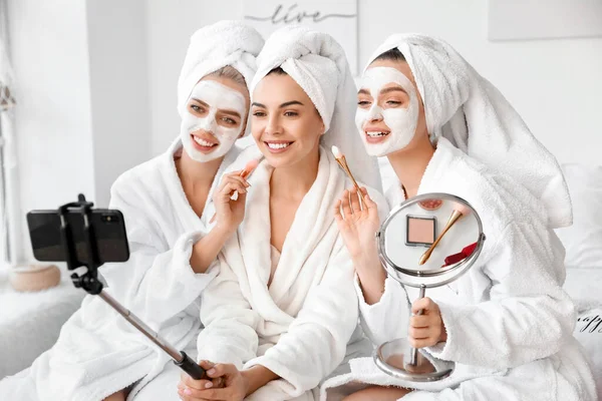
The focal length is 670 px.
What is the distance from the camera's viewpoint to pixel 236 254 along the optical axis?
4.54ft

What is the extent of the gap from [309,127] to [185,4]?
5.61 feet

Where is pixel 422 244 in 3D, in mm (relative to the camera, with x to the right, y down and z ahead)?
(180, 65, 993)

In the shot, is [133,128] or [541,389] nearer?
[541,389]

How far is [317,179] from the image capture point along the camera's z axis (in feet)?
4.61

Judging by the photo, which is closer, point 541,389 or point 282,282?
point 541,389

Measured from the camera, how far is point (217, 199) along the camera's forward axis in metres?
1.35

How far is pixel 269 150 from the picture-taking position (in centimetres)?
133

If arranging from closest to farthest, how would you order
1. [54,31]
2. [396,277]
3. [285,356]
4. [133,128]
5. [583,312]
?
[396,277]
[285,356]
[583,312]
[54,31]
[133,128]

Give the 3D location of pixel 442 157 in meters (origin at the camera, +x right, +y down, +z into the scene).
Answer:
(0.26, -0.08, 1.22)

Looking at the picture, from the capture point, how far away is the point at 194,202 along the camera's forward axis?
152cm

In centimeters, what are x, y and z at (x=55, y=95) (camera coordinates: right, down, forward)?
(-83, -36, 228)

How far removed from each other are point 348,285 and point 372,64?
428mm

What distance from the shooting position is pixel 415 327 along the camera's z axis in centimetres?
102

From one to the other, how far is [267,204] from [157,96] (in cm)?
162

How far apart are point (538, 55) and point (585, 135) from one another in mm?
354

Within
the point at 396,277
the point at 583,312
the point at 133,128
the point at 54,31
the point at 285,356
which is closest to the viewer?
the point at 396,277

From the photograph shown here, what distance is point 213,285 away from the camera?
1378mm

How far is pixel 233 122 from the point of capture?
1447mm

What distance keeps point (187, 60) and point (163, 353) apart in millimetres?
622

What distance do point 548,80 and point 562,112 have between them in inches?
5.3

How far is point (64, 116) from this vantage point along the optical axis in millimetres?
2281
